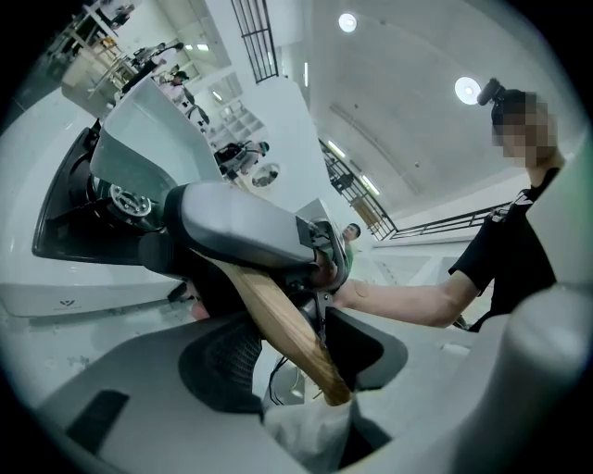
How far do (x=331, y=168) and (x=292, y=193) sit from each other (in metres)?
2.776

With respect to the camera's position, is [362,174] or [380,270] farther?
[362,174]

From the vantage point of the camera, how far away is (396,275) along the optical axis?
3.626m

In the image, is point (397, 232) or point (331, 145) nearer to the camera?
point (397, 232)

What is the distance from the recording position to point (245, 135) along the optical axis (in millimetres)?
2444

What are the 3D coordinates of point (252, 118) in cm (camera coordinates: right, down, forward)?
(-94.9, -261.8, 245.2)

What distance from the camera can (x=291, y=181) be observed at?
2.555m

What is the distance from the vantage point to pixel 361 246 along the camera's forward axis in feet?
12.946

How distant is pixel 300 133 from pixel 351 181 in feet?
8.638

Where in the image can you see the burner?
(123,200)

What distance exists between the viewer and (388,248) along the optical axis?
9.882 ft

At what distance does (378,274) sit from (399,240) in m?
1.997

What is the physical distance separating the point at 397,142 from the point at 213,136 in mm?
6112

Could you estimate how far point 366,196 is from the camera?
166.95 inches

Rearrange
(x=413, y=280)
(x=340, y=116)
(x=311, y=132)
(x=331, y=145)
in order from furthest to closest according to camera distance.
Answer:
(x=331, y=145) → (x=340, y=116) → (x=311, y=132) → (x=413, y=280)

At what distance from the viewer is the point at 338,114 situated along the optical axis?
509.3 cm

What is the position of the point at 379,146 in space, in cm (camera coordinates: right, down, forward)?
(360.5, -396.0, 490.2)

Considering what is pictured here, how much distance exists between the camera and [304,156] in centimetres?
255.4
